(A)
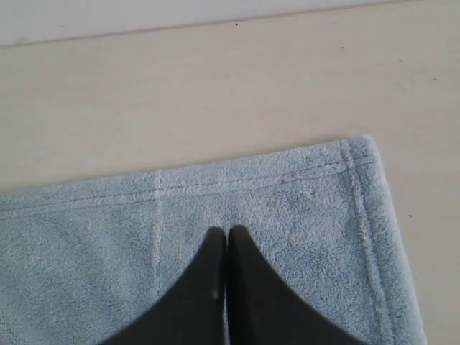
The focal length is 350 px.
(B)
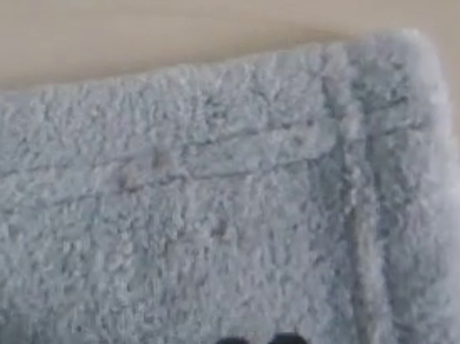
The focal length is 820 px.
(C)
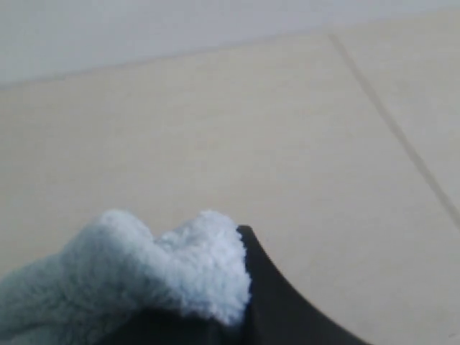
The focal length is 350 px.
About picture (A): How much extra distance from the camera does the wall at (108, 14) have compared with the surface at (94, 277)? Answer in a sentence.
Along the optical axis, the wall at (108, 14) lies beyond the surface at (94, 277) by 48 millimetres.
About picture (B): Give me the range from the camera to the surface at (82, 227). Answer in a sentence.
Looking through the camera, the surface at (82, 227) is about 157 millimetres away.
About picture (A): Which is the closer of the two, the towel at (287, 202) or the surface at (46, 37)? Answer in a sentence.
Out of the towel at (287, 202) and the surface at (46, 37), closest to the camera is the towel at (287, 202).
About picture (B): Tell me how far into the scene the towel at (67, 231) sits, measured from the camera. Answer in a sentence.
Looking through the camera, the towel at (67, 231) is about 157 millimetres away.
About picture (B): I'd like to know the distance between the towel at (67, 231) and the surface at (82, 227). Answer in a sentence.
The segment joining the towel at (67, 231) and the surface at (82, 227) has a length of 3 millimetres.
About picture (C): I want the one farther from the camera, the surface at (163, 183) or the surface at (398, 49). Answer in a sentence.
Comparing how far the surface at (163, 183) and the surface at (398, 49) are from the camera, the farther is the surface at (398, 49).
